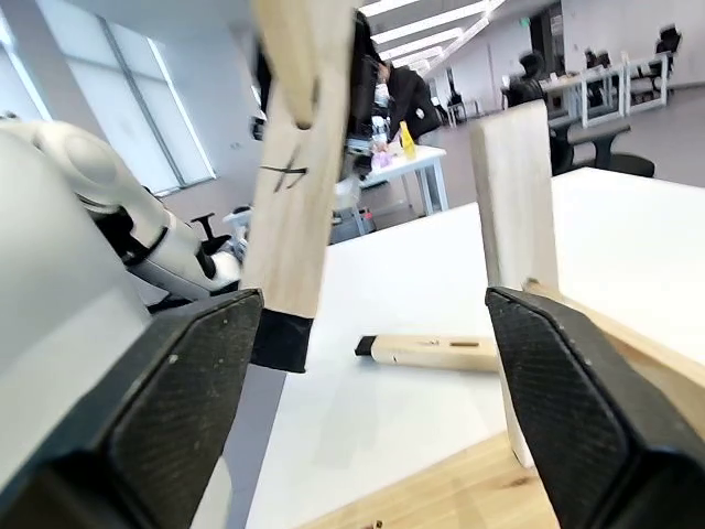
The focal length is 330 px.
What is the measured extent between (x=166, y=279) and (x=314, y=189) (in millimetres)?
231

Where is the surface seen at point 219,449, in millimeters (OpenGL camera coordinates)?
(-34, -39, -78)

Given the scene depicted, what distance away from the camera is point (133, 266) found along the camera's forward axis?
312mm

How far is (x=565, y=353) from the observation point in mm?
63

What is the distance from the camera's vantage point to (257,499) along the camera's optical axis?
0.287 m

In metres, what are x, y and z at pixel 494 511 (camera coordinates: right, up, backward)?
(0.086, -0.153, -0.222)

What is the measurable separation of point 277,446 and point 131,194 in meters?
0.270

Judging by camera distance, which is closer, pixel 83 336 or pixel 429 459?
pixel 83 336

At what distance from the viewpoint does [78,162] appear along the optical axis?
0.241m

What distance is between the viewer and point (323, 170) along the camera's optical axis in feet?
0.602

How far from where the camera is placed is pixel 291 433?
0.345 meters

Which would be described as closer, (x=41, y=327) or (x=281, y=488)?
(x=41, y=327)

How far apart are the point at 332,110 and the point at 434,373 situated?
11.20 inches

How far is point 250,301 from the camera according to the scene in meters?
0.095

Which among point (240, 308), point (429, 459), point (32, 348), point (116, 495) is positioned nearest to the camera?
point (116, 495)

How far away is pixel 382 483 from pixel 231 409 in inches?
9.23

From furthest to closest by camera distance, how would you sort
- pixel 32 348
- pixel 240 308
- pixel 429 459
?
pixel 429 459 > pixel 32 348 > pixel 240 308

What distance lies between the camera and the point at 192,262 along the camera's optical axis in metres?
0.355

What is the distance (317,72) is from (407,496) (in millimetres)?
283

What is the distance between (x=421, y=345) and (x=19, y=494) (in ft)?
1.197

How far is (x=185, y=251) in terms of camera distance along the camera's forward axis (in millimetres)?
348

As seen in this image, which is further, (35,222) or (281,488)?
(281,488)

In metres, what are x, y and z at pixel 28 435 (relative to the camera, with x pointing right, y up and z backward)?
(-0.159, -0.073, -0.155)
